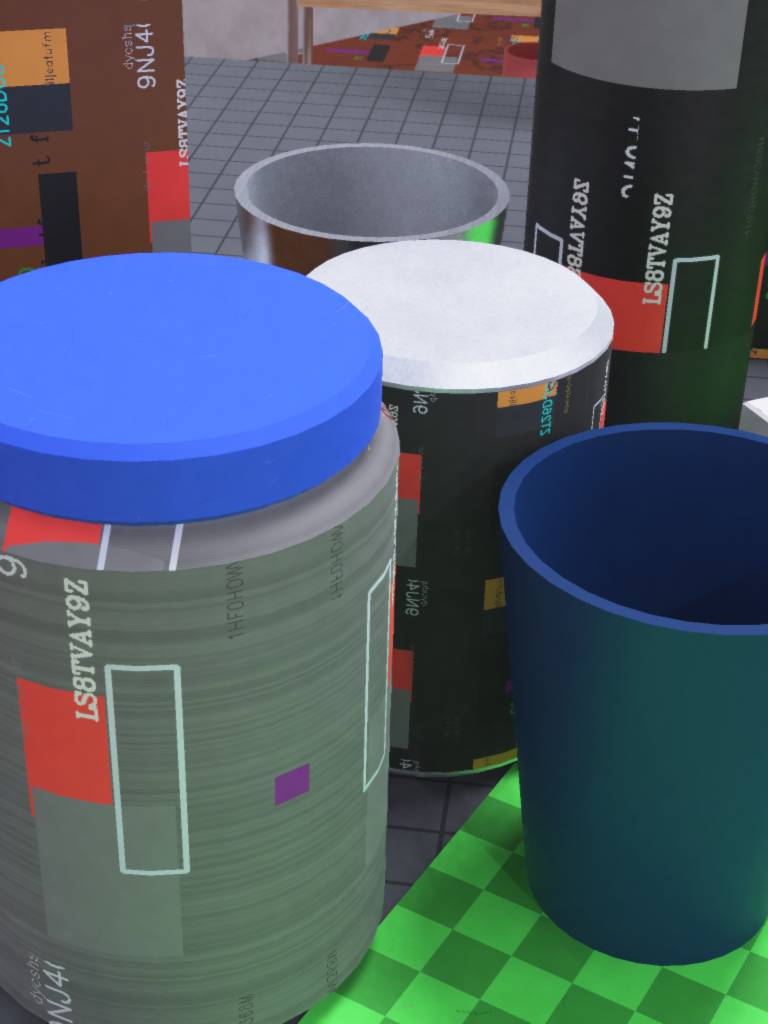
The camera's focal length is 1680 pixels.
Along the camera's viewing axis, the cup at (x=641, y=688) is thirty centimetres out.
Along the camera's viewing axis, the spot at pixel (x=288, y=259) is forty-three centimetres out.
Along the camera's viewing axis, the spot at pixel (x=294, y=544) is twenty-seven centimetres out.
